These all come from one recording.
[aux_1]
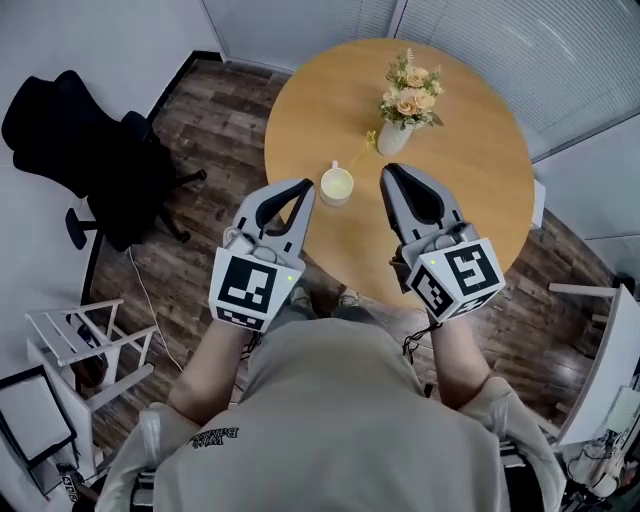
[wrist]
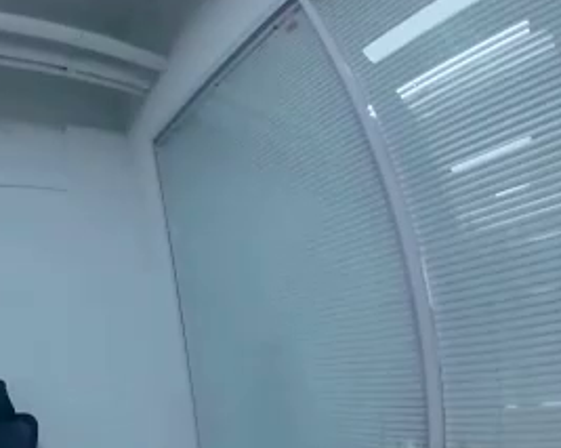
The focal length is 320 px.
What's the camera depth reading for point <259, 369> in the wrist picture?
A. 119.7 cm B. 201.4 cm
A
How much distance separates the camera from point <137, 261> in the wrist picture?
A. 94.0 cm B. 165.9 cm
B
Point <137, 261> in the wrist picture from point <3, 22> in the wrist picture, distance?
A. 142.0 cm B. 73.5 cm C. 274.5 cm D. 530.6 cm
A
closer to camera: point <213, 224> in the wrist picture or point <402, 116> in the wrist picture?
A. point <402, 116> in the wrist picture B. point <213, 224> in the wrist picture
A
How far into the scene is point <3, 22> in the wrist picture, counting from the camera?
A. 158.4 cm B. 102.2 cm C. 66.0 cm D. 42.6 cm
B
